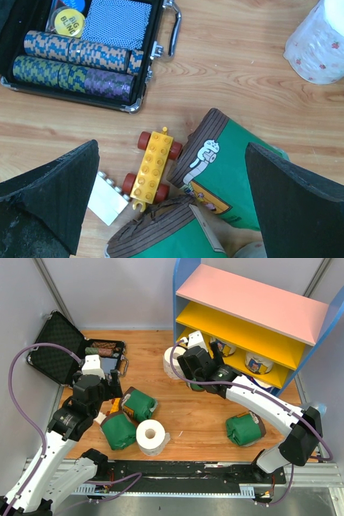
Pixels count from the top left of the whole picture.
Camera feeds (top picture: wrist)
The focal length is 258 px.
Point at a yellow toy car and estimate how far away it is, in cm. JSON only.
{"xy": [152, 166], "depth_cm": 35.7}
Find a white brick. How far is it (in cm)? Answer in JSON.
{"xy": [108, 198], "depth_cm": 34.0}
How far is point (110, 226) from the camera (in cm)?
35.7
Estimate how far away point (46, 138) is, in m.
0.385
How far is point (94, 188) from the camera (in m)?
0.342
